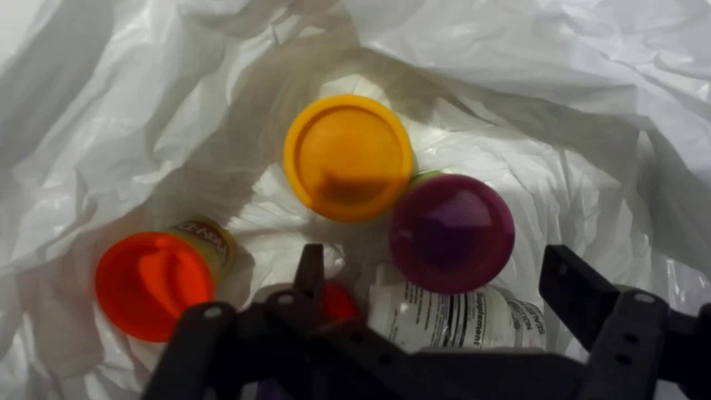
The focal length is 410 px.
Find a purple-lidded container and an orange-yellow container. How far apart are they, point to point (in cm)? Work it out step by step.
Purple-lidded container: pixel (450, 239), depth ≈ 16.8 cm
Orange-yellow container: pixel (346, 148), depth ≈ 16.0 cm
Difference across the image ≈ 5.6 cm
Depth difference = 16.8 - 16.0 = 0.8 cm
Straight-line distance = √(difference across the image² + depth difference²) = √(5.6² + 0.8²) = 5.7 cm
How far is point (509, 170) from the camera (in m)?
0.208
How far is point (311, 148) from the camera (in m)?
0.161
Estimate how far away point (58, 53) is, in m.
0.112
